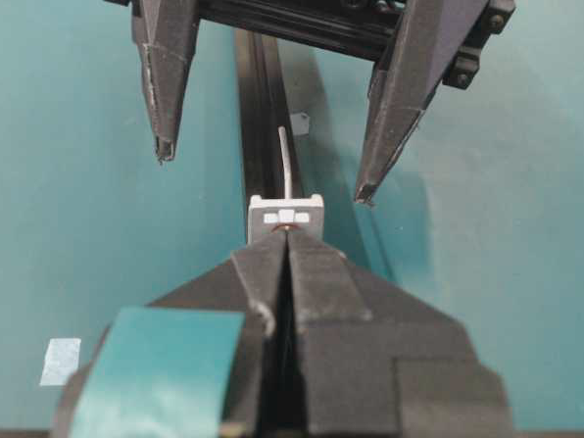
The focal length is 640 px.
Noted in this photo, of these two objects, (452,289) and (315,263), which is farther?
(452,289)

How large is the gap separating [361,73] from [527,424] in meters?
0.197

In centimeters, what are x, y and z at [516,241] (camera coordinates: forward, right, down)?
(24.6, 8.7, 0.9)

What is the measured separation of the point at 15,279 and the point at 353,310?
16.2cm

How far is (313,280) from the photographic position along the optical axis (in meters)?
0.107

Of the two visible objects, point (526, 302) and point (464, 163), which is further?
point (464, 163)

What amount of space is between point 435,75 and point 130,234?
125 millimetres

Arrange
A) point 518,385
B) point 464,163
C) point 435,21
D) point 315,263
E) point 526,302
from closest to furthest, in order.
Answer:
point 315,263, point 435,21, point 518,385, point 526,302, point 464,163

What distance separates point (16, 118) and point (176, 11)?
14.6 cm

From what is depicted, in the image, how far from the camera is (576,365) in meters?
0.207

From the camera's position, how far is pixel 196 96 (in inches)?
11.87

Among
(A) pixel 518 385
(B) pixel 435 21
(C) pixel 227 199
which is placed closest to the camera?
(B) pixel 435 21

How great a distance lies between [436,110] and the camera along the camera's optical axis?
12.12 inches

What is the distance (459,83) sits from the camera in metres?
0.200

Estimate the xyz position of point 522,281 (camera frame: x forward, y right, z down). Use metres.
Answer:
(0.232, 0.084, 0.023)

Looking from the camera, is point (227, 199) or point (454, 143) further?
point (454, 143)

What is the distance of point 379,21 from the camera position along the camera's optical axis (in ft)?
0.640

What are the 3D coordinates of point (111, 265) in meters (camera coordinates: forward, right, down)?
(0.223, -0.063, 0.016)

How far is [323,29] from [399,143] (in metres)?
0.048

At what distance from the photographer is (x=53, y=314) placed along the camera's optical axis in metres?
0.207

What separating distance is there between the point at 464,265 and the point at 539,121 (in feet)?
0.360

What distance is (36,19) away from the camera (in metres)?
0.345

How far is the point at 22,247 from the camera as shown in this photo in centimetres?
22.7
